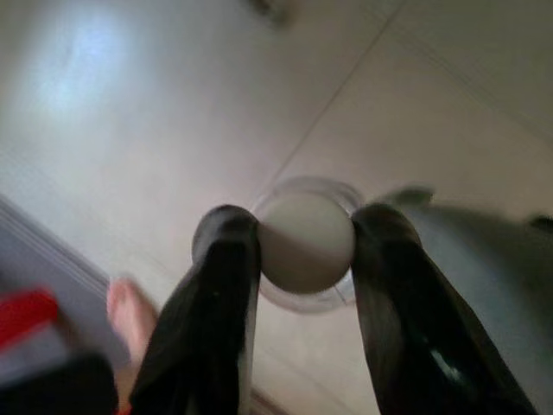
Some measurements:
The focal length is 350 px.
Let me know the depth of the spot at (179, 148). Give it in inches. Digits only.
25.9

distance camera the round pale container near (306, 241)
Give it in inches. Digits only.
3.5

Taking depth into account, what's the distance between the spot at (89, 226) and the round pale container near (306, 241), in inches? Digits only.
28.5

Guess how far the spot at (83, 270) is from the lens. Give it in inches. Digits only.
27.9

